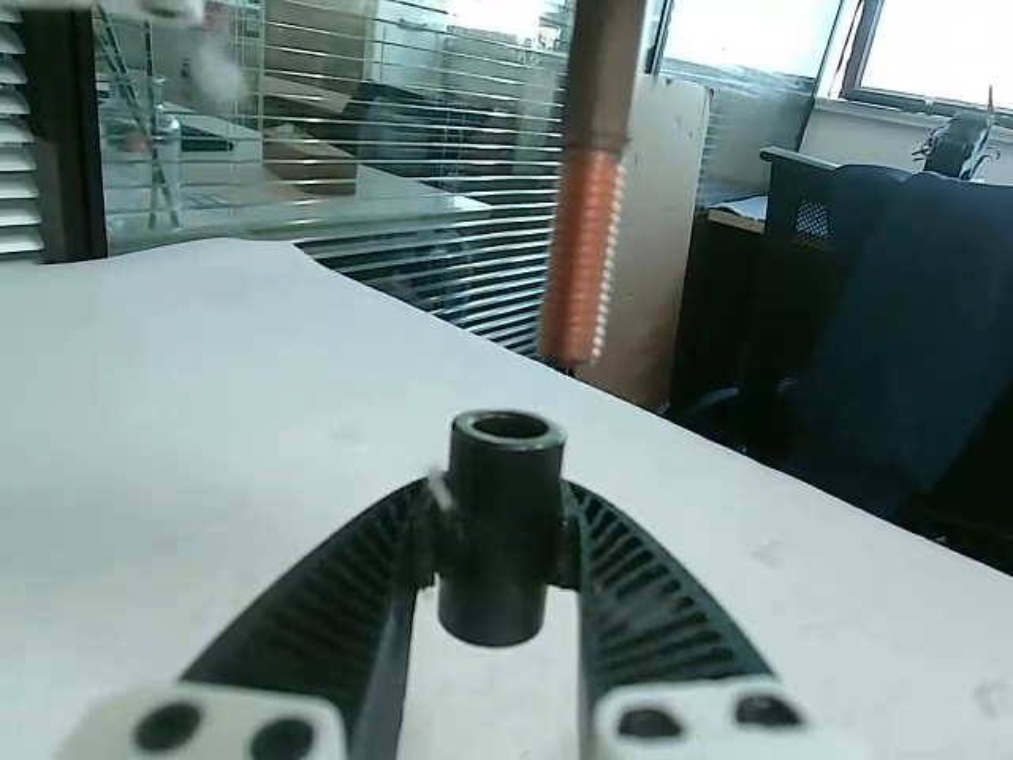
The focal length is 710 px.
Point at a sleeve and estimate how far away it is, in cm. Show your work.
Location: (504, 524)
Edges: (497, 410), (497, 646)
Span in pixels = 646 - 410 = 236 px
Physical span ≈ 4.3 cm
Depth = focal length × physical span / span in pixels = 710 × 4.3 / 236 = 12.9 cm
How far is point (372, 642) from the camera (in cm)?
9.2
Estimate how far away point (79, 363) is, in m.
0.462
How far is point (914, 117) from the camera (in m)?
1.634
